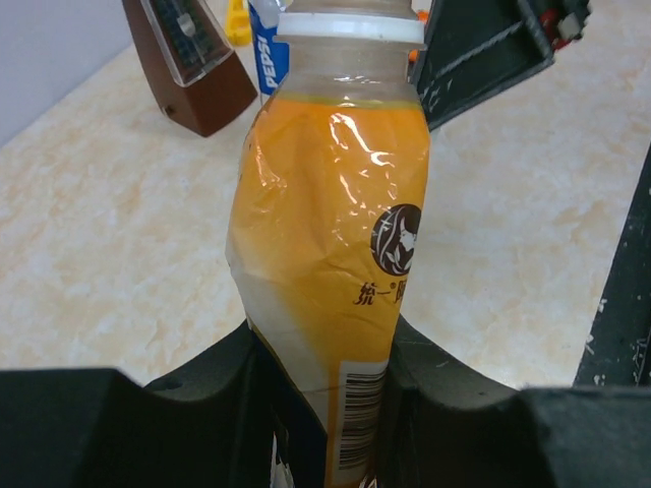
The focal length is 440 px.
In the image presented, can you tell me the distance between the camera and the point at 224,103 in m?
0.51

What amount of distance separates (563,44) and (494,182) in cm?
21.5

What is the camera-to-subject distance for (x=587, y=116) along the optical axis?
0.44m

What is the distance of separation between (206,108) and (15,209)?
25.0 cm

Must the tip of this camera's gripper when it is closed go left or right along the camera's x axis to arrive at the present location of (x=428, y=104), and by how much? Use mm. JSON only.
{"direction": "right", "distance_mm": 56}

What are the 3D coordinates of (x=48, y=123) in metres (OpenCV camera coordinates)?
(-0.379, -0.165, 0.595)

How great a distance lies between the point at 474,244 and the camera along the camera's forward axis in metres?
0.38

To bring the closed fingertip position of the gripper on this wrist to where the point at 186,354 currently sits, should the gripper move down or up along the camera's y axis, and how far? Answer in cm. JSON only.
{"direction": "down", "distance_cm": 7.2}

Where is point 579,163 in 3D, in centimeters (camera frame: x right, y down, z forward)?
(23.9, -7.6, 41.0)

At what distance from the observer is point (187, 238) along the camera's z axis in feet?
1.43

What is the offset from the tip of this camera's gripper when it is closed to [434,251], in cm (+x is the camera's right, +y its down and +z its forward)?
(9.5, -1.3, 23.2)

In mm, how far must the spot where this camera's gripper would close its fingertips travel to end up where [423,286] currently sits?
230

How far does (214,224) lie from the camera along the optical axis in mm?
440

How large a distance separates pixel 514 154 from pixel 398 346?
390mm

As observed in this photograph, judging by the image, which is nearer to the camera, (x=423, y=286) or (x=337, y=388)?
(x=337, y=388)

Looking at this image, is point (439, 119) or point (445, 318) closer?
point (439, 119)

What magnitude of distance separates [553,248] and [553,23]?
209 mm

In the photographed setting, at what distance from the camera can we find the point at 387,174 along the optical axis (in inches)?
3.13

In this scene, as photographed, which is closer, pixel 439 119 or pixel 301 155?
pixel 301 155

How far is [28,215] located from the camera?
1.619ft

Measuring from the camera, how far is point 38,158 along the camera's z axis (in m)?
0.55

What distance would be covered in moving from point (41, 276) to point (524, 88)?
1.788ft

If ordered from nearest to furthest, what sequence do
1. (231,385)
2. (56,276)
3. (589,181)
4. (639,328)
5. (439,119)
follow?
(231,385)
(439,119)
(639,328)
(589,181)
(56,276)

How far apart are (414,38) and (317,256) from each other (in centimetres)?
4.6

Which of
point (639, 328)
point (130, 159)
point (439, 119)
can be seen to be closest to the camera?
point (439, 119)

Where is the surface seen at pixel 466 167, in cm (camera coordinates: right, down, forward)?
(13.8, -7.5, 42.9)

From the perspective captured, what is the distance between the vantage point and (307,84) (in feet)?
0.28
